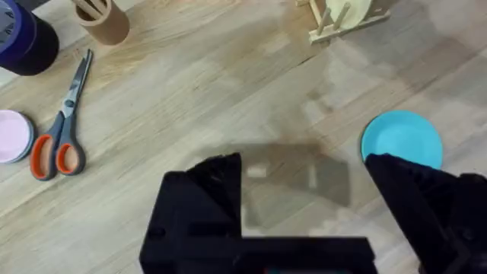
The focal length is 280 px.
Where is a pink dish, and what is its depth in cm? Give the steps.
Location: (11, 135)
Opposite edges: (15, 112), (15, 159)
Size in the image = 159 - 112 = 47 px
Real size ≈ 7.1 cm
Distance = focal length × real size / size in the image = 280 × 7.1 / 47 = 42.3 cm
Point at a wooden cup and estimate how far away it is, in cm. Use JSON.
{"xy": [103, 19], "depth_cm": 38.8}
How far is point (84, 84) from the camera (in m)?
0.436
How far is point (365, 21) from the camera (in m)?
0.420
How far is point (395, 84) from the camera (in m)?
0.420
